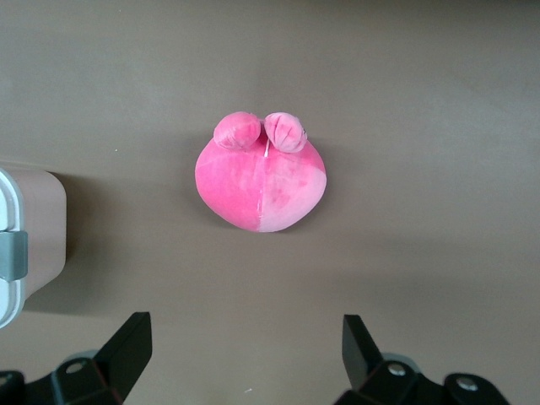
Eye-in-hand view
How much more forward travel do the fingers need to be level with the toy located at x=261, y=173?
Something like 25.8 centimeters.
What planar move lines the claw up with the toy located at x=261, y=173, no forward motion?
Jog 0.0 centimeters right and 6.9 centimeters up.
